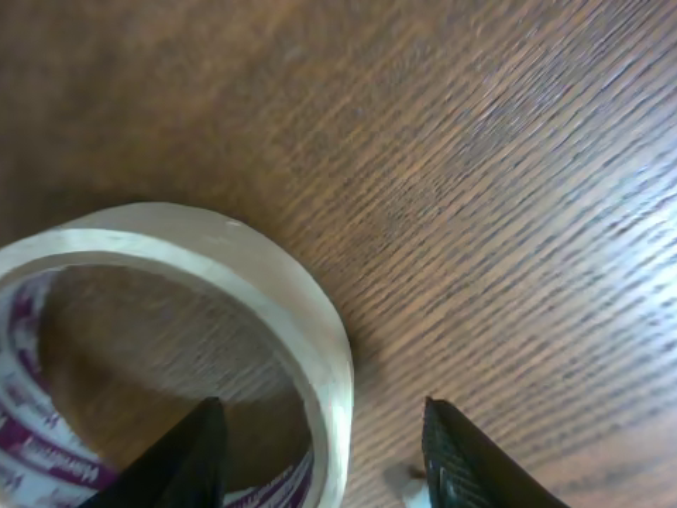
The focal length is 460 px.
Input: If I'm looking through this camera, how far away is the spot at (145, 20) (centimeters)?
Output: 9.1 cm
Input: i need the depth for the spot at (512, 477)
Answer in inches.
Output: 2.5 in
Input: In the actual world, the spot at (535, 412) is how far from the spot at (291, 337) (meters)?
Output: 0.068 m
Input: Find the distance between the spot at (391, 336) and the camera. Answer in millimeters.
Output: 108 mm
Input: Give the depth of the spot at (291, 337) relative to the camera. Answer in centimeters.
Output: 8.2 cm
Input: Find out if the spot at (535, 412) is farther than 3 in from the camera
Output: yes
